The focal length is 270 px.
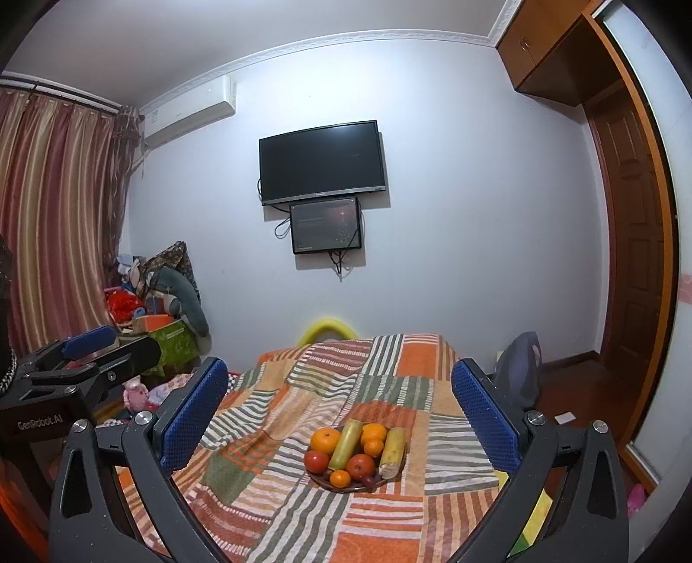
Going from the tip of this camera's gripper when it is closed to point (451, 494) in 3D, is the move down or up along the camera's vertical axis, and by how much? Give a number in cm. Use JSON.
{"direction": "down", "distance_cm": 29.9}

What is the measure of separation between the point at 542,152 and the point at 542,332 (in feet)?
4.03

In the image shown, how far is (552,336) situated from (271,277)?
1977 mm

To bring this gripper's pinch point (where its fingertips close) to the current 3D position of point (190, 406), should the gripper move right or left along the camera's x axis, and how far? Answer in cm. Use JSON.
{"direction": "left", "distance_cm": 5.8}

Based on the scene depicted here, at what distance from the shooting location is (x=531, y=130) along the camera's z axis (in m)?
1.21

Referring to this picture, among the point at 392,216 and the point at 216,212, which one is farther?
the point at 216,212

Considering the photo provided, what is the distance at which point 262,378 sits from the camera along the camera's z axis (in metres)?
0.78

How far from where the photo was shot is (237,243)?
5.318ft

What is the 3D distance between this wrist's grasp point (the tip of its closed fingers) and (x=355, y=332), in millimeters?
1495

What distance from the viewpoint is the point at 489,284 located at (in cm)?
143.6

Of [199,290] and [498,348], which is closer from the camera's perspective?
[498,348]

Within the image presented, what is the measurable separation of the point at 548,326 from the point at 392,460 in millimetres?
1708

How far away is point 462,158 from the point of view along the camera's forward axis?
4.404ft

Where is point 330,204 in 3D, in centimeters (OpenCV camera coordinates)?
(-4.5, -45.6, 142.4)

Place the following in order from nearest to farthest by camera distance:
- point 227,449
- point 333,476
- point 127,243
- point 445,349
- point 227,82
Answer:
point 333,476 → point 227,449 → point 445,349 → point 227,82 → point 127,243

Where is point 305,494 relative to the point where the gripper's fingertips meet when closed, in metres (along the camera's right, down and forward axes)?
(-0.056, 0.317, 0.225)

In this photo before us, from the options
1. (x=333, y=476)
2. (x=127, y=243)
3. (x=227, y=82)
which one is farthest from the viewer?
(x=127, y=243)

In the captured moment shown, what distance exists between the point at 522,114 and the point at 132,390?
2.69 metres

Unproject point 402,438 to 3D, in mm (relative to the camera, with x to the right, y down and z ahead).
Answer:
(117, 276, 422)

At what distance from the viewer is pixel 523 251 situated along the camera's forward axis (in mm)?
1369

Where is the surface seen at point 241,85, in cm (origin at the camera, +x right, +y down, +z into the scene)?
(-70.4, -146.9, 144.1)

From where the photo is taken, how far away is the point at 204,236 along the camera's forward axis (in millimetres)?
1647

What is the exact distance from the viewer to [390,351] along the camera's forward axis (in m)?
0.84

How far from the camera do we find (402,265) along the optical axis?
58.98 inches

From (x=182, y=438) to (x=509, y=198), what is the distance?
5.834ft

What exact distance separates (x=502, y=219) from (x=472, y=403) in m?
1.64

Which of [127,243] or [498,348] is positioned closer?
[498,348]
